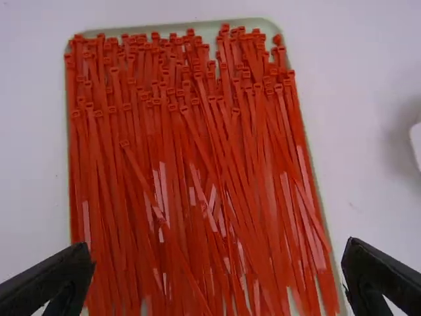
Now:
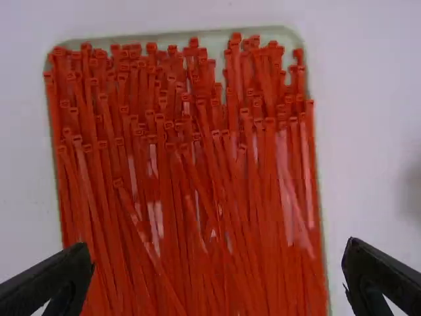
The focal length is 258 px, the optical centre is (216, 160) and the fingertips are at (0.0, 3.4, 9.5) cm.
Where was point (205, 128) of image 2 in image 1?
[202, 95]
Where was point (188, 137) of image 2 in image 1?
[188, 102]
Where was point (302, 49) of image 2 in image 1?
[281, 35]
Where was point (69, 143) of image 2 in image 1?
[82, 109]
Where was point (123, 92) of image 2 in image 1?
[131, 68]
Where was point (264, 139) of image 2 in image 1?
[254, 102]
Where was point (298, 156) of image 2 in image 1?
[285, 115]
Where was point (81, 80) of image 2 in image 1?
[95, 60]
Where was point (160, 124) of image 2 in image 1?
[163, 90]
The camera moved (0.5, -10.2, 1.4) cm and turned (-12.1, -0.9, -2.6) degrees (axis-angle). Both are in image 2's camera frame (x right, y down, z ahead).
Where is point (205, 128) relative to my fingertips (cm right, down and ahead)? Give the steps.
Same point in image 1: (202, 95)
Lens distortion: small
Corrected for the turn = (202, 95) rotated by (12.1, 0.9, 2.6) degrees = (210, 32)
Shift in y = 32 − 128 = -96 px
Pixels from centre = 32 − 160 = -128 px
Depth = (focal length × move down − pixels from centre × move ahead) / shift = (258 × (-10.2) − (-128) × 1.4) / (-96) = (-2631.6 − (-179.2)) / (-96) = -2452.4 / (-96) = 25.5 cm
Right of the camera = (x − centre x) × depth / focal length = (205 − 216) × 25.5 / 258 = -1.1 cm
Down from the camera = (y − centre y) × depth / focal length = (128 − 160) × 25.5 / 258 = -3.2 cm
From the fingertips = (right, down, depth) − fingertips = (-1.1, -3.2, 25.5) − (0.0, 3.4, 9.5) = (-1.1, -6.6, 16.0) cm
If I closed now, would that point be between the fingertips? no
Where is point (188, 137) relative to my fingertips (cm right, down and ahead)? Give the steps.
Same point in image 1: (188, 102)
Lens distortion: small
Corrected for the turn = (188, 102) rotated by (12.1, 0.9, 2.6) degrees = (194, 40)
Shift in y = 40 − 137 = -97 px
Pixels from centre = 40 − 160 = -120 px
Depth = (focal length × move down − pixels from centre × move ahead) / shift = (258 × (-10.2) − (-120) × 1.4) / (-97) = (-2631.6 − (-168)) / (-97) = -2463.6 / (-97) = 25.4 cm
Right of the camera = (x − centre x) × depth / focal length = (188 − 216) × 25.4 / 258 = -2.8 cm
Down from the camera = (y − centre y) × depth / focal length = (137 − 160) × 25.4 / 258 = -2.3 cm
From the fingertips = (right, down, depth) − fingertips = (-2.8, -2.3, 25.4) − (0.0, 3.4, 9.5) = (-2.8, -5.7, 15.9) cm
If I closed now, would that point be between the fingertips? no
